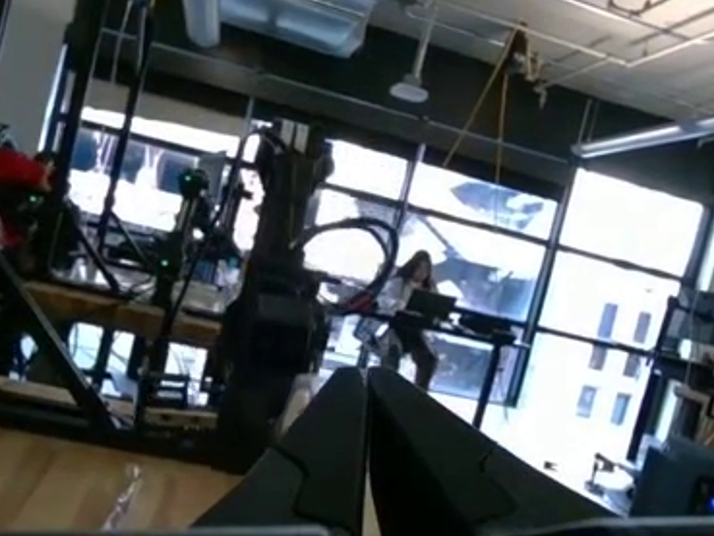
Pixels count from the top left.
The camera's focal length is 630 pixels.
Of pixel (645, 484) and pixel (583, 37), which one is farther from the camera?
Pixel (583, 37).

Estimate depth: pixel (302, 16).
3.91 m.

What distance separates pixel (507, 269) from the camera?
4.82 m.

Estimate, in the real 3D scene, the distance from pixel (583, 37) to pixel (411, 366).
2.29 m.

